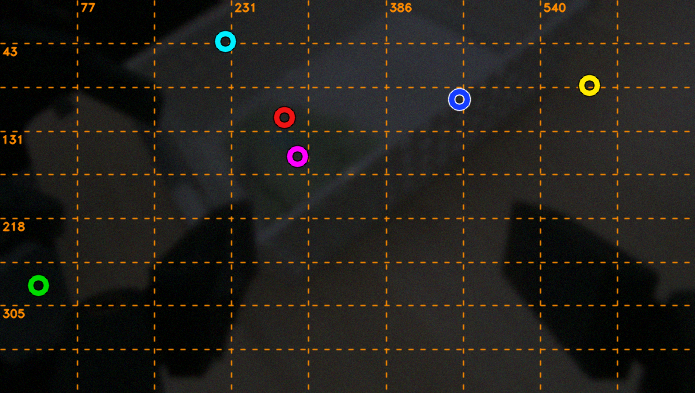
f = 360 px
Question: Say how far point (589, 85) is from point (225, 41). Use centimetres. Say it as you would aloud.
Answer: thirty centimetres

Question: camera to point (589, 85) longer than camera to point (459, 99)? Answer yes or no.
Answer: yes

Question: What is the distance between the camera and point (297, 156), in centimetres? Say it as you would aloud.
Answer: twenty-five centimetres

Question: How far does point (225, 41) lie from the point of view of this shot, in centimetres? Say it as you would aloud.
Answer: thirty centimetres

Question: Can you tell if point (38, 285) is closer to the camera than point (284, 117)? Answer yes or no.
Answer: no

